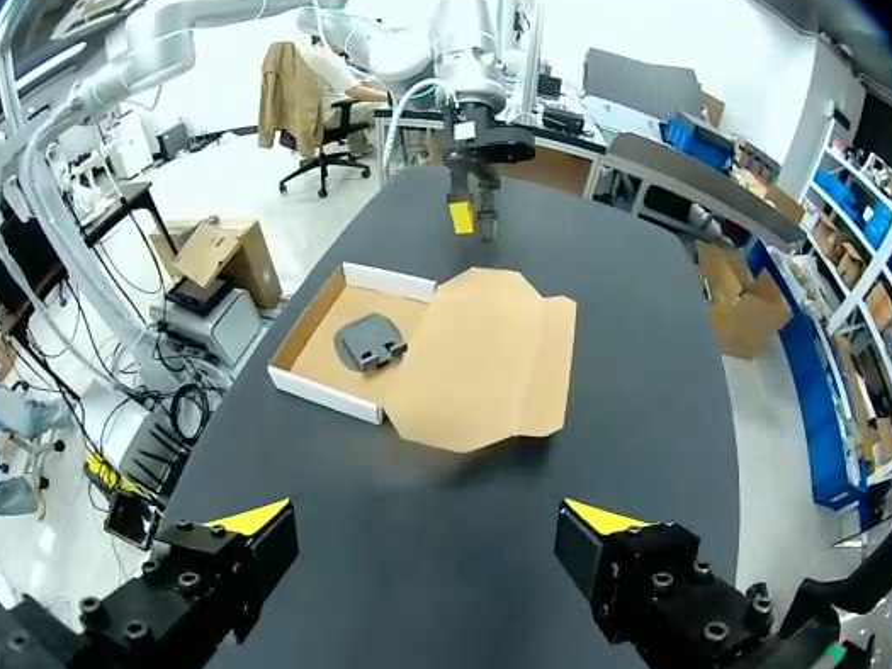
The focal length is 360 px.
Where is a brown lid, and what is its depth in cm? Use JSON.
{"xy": [481, 360], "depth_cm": 37.9}
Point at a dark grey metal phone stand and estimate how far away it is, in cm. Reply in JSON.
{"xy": [371, 337], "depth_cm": 43.4}
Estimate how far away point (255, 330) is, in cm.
127.4
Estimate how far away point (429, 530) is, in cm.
32.9
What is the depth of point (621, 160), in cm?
137.5
